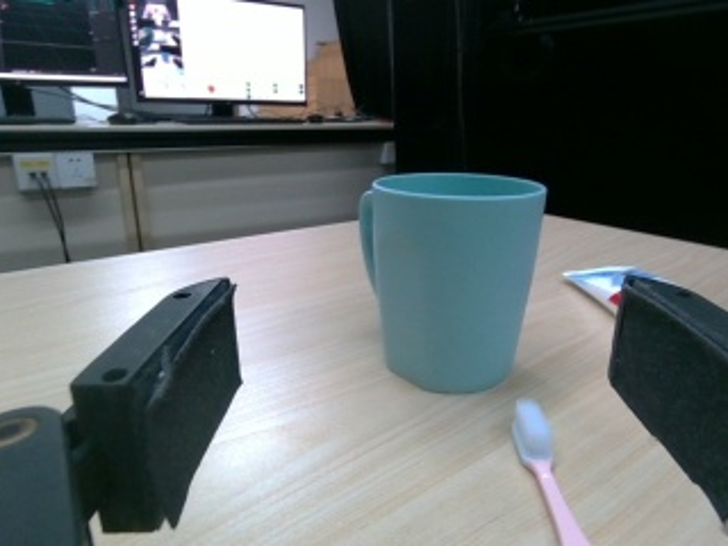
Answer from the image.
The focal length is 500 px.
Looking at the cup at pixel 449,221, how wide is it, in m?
About 0.080 m
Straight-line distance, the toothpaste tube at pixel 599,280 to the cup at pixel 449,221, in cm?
About 21.1 cm
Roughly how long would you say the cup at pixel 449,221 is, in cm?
About 12.5 cm
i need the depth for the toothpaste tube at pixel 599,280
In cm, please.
About 37.3 cm
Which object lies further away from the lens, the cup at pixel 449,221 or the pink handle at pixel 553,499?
The cup
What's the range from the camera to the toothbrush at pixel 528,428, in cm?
About 19.9 cm
